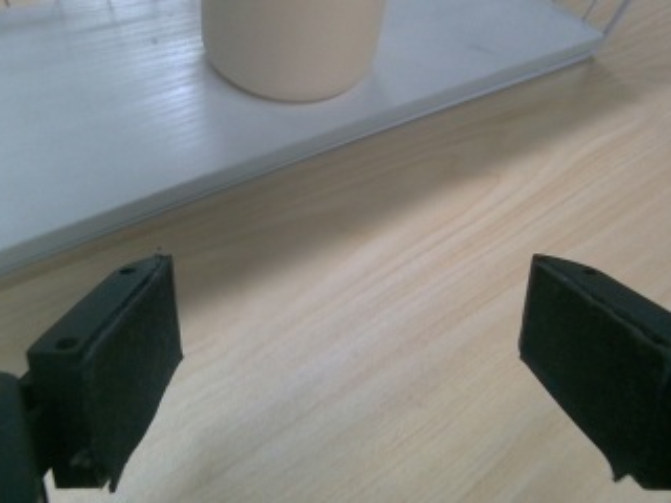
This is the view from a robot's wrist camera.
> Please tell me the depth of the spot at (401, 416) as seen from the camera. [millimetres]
Its depth is about 154 mm.
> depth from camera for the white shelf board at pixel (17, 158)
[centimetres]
Somewhere near 16.8 cm.
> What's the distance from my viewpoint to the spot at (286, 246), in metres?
Somewhere near 0.185 m.
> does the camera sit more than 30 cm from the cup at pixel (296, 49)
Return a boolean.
False
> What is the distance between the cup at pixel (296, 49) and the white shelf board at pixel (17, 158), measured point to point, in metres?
Approximately 0.119 m.
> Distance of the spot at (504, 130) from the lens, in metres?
Maybe 0.252 m.
